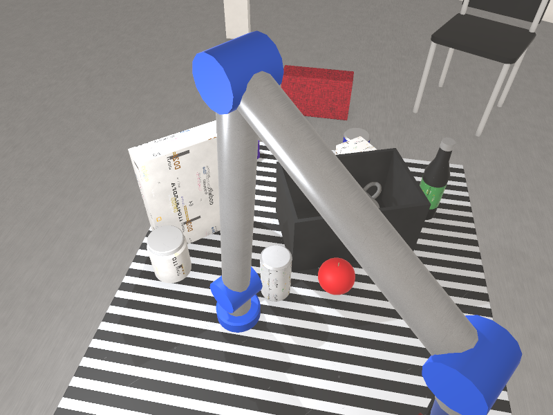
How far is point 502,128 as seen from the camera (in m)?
2.47

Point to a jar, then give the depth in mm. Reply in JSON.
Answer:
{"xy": [169, 254], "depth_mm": 908}

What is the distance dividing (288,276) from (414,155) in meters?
1.62

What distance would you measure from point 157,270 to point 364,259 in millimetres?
615

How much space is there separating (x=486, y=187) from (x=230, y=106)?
1.97 metres

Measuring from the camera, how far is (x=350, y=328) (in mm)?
905

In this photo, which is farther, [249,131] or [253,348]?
[253,348]

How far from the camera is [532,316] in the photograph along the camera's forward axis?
5.320 ft

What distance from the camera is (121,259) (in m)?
1.79

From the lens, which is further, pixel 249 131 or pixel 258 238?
pixel 258 238

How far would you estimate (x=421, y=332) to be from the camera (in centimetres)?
44.7

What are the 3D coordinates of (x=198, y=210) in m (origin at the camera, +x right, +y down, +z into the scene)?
(-0.183, 0.007, 1.006)

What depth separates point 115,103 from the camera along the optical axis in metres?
2.62

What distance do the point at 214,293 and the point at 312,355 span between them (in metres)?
0.23

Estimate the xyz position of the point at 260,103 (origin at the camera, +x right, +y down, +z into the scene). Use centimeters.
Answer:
(-1.7, -11.1, 46.2)

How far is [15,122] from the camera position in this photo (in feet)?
8.11

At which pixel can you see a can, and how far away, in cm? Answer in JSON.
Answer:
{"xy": [276, 272], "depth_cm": 87.0}

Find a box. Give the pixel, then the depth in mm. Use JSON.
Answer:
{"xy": [180, 180], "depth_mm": 921}

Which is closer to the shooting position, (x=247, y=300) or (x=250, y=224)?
(x=250, y=224)

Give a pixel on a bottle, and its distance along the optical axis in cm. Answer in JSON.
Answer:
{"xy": [437, 176], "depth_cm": 102.4}

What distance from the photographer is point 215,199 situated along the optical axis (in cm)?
101.4
